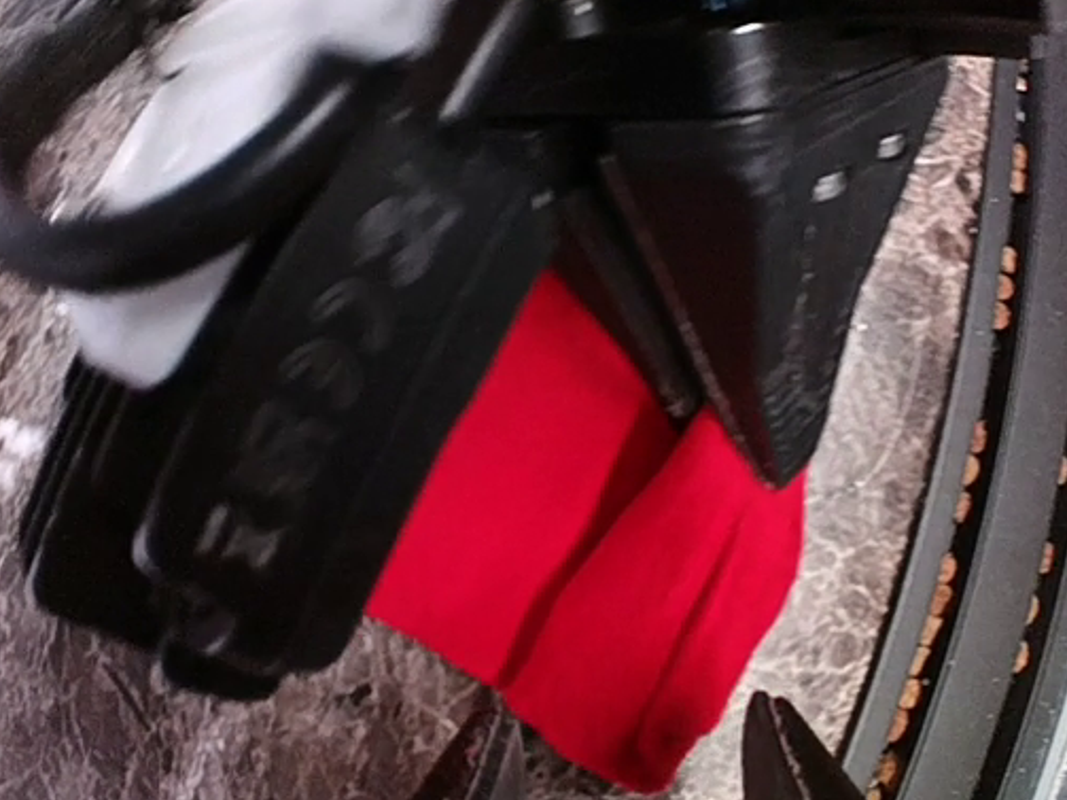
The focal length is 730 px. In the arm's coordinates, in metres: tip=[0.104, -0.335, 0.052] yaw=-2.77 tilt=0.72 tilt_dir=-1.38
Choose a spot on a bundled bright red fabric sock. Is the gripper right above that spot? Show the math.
Bundled bright red fabric sock: pixel (595, 559)
Where the gripper would land: (612, 703)
Gap right in the picture ≈ -0.001 m
Gap up in the picture ≈ 0.025 m
Picture right, in the arm's axes = (cos(yaw), sin(yaw)) = (cos(-2.77), sin(-2.77)) = (-0.932, -0.363)
Picture up, in the arm's axes = (-sin(yaw), cos(yaw)) = (0.363, -0.932)
Move = gap right × picture right + gap up × picture up = -0.001 × (-0.932, -0.363) + 0.025 × (0.363, -0.932) = (0.010, -0.023) m
Target = tip + move = (0.104, -0.335) + (0.010, -0.023) = (0.114, -0.358) m
Length of the move = √(0.010² + (-0.023)²) = 0.025 m
Lined up (within 0.02 m)? 0.025 ≥ 0.02, so no
